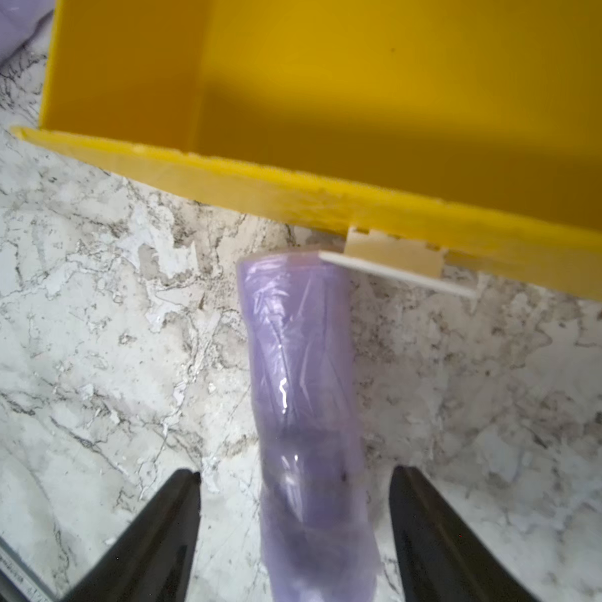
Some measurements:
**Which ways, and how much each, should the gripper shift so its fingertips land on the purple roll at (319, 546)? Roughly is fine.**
right: 9 mm; down: 16 mm; back: 5 mm

